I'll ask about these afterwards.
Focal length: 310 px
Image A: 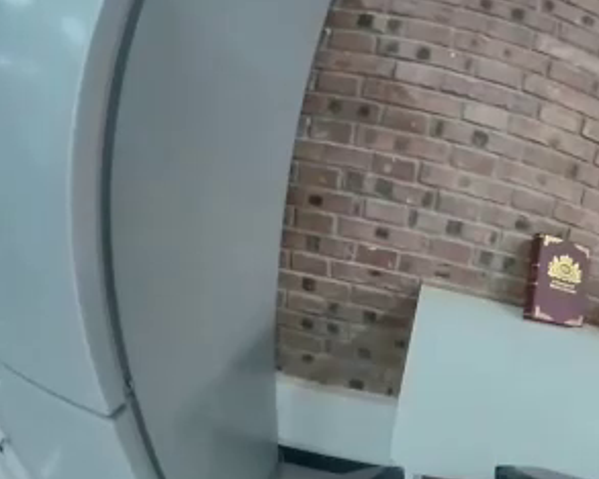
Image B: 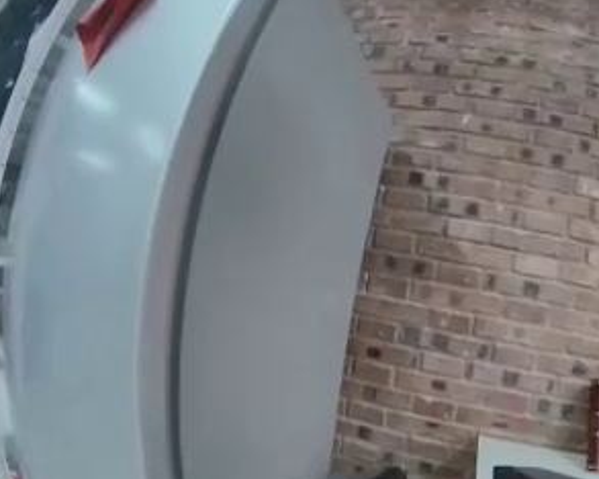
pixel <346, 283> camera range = 69.2 centimeters
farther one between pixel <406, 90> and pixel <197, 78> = Pixel <406, 90>
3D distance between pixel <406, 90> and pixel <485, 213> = 44.6 centimeters
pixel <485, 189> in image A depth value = 67.3 centimeters
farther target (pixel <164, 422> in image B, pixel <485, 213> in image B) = Pixel <485, 213> in image B
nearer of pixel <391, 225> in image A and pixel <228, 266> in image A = Pixel <228, 266> in image A
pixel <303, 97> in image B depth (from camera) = 46.0 centimeters
